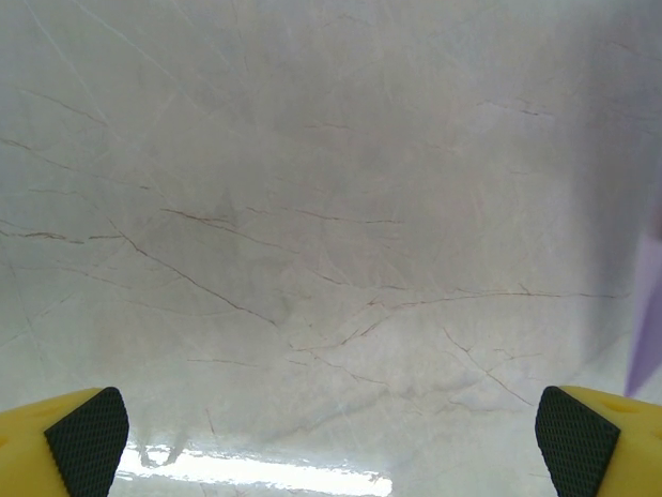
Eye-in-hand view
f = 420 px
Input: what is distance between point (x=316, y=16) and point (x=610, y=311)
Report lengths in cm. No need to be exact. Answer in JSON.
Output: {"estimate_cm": 19}
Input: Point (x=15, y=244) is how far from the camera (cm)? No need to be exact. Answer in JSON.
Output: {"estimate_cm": 13}
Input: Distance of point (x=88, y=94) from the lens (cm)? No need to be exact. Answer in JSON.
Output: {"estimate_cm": 13}
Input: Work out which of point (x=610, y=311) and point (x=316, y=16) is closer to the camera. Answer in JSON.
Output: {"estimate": "point (x=316, y=16)"}
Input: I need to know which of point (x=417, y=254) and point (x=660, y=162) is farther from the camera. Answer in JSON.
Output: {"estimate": "point (x=660, y=162)"}
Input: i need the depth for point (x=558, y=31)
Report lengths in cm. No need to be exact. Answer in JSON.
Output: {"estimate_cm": 19}
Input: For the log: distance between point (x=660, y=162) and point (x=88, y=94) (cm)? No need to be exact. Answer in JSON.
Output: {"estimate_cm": 26}
